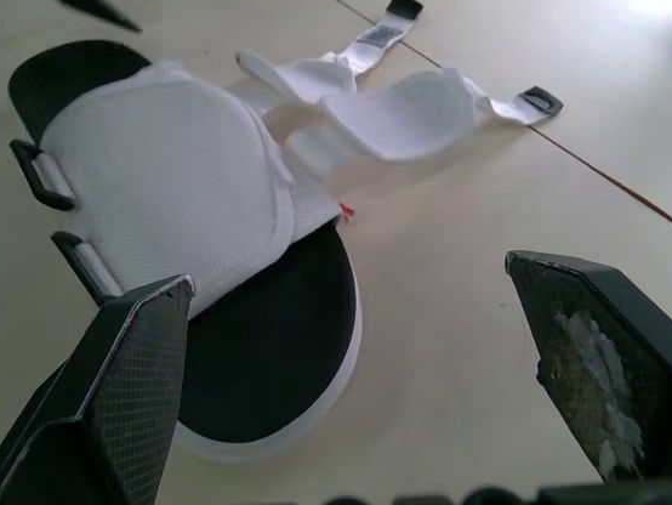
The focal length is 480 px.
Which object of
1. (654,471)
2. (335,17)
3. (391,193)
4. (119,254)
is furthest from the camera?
(335,17)

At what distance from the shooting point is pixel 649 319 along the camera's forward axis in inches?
2.59

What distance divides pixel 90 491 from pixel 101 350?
0.060ft

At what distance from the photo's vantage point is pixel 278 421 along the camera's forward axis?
0.525 feet

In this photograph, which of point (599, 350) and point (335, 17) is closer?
point (599, 350)

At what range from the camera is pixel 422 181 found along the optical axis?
0.25 metres

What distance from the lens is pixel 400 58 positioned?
0.31 meters

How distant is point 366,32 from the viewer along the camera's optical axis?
1.018 ft

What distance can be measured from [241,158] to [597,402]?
5.97 inches

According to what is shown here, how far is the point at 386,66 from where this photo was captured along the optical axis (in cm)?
30.3

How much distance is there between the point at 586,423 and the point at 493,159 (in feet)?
0.70

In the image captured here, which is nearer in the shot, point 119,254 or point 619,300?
point 619,300

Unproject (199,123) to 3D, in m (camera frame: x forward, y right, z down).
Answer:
(0.193, -0.056, -0.053)

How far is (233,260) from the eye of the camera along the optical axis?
0.17 metres

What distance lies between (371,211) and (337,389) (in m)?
0.09

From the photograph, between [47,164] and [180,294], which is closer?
[180,294]

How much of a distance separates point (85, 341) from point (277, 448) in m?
0.10

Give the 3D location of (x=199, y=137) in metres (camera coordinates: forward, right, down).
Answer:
(0.190, -0.056, -0.046)

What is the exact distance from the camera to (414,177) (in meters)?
0.25

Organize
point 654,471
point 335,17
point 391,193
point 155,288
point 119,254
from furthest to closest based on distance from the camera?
point 335,17 > point 391,193 > point 119,254 > point 155,288 > point 654,471

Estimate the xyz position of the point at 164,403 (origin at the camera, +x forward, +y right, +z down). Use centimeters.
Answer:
(7.9, -2.9, 2.6)

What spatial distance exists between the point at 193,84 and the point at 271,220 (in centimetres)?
7.3

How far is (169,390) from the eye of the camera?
0.269 ft
